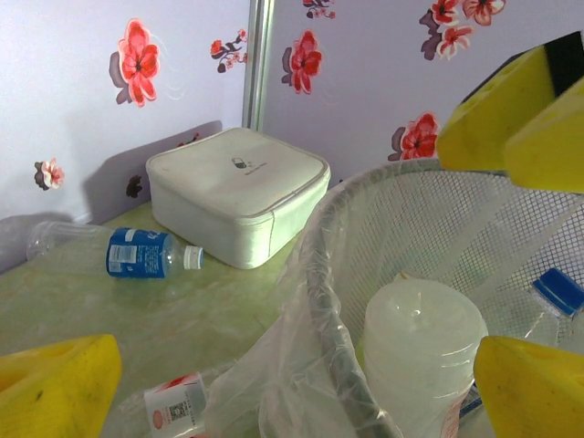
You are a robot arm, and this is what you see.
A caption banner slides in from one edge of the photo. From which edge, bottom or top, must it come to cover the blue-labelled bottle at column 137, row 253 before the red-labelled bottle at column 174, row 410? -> Top
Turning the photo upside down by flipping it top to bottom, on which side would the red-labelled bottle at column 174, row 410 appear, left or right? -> Left
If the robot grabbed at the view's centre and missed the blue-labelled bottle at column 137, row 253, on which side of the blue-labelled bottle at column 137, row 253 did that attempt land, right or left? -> Right
